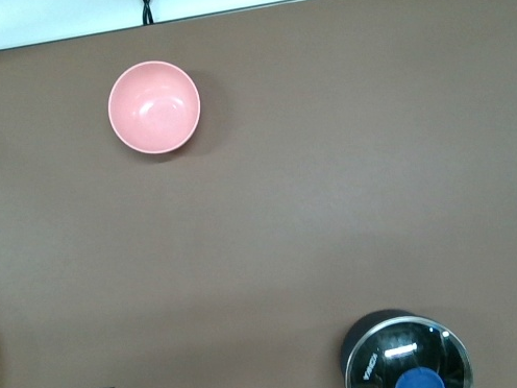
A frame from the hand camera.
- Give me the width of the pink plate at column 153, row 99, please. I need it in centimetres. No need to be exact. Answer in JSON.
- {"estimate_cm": 14}
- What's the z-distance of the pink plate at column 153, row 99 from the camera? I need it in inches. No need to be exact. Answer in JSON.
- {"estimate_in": 25}
